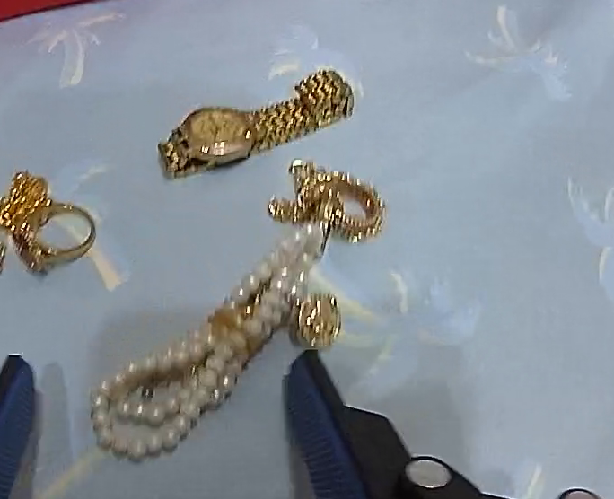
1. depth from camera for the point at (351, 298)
Close to 0.143 m.
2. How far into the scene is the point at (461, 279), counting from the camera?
It's about 0.147 m away.
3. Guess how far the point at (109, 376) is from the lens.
0.129 m.
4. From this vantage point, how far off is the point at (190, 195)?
Roughly 0.161 m.
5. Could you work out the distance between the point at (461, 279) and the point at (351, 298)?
Roughly 0.031 m in a straight line.
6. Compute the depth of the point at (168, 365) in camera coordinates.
Somewhere near 0.123 m.
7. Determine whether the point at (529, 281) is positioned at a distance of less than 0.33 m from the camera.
Yes.
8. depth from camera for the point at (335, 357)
About 0.134 m from the camera.
